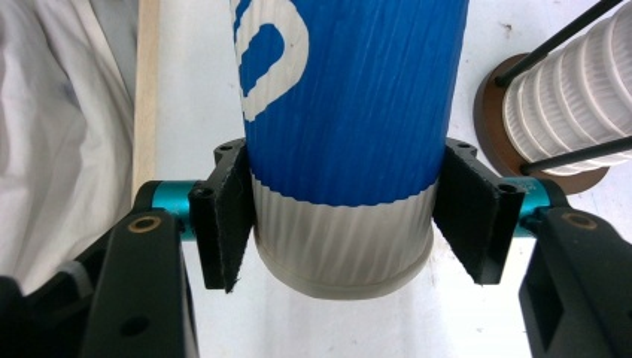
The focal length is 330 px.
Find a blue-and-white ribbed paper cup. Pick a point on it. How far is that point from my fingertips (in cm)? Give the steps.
Where the fingertips would meet: at (341, 197), depth ≈ 11.2 cm
Blue-and-white ribbed paper cup: at (348, 63), depth ≈ 6.7 cm
Ahead = object depth − fingertip depth = 6.7 − 11.2 = -4.5 cm
Right of the fingertips ≈ -0.2 cm
Down from the fingertips ≈ -3.0 cm
Total distance = √(ahead² + right² + down²) = √((-4.5)² + (-0.2)² + (-3.0)²) = 5.4 cm
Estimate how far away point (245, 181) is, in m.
0.096
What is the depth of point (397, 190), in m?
0.081
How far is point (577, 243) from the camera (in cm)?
6.2
